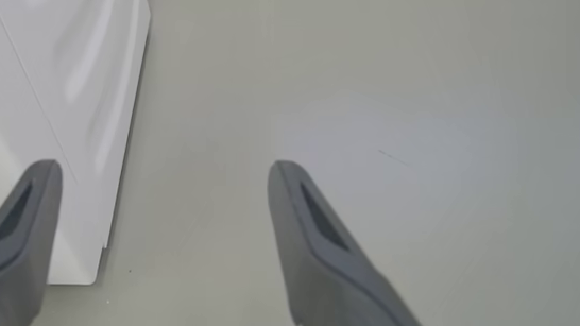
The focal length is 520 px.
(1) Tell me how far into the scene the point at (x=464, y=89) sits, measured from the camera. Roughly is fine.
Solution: Roughly 23 inches.
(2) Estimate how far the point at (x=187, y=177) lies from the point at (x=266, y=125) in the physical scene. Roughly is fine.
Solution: They're about 4 inches apart.
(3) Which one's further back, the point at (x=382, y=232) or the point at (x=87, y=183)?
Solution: That would be the point at (x=382, y=232).
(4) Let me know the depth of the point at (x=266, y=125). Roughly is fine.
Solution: I'd estimate 22 inches.
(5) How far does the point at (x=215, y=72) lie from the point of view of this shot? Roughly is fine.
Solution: Maybe 24 inches.
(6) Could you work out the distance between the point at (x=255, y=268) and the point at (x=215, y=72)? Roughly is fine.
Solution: Roughly 10 inches.
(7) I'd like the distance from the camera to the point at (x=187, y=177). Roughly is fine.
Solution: 21 inches or so.
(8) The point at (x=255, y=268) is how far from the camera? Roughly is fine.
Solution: The camera is 18 inches from the point at (x=255, y=268).
